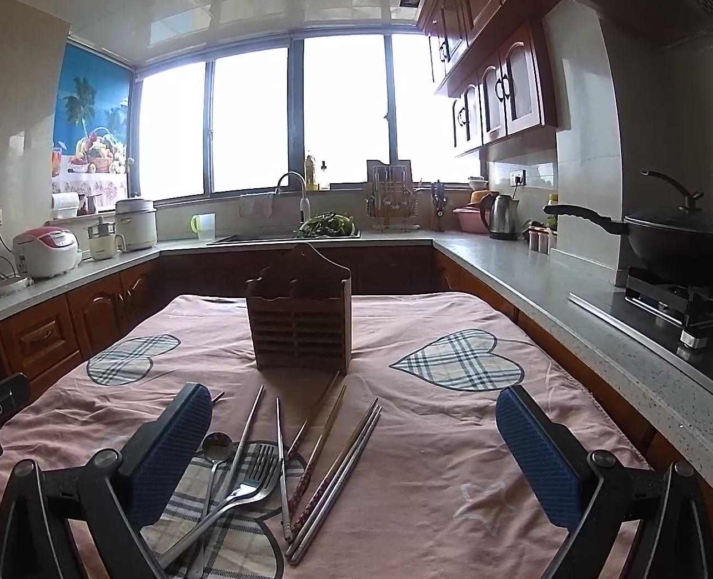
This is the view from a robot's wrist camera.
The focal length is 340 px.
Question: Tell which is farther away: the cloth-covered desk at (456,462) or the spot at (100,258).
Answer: The spot at (100,258).

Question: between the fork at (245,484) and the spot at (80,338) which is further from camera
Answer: The spot at (80,338).

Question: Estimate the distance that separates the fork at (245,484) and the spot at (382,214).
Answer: 180.6 cm.

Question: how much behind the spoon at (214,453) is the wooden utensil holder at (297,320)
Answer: 16.5 cm.

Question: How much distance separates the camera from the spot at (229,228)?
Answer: 210.2 cm.

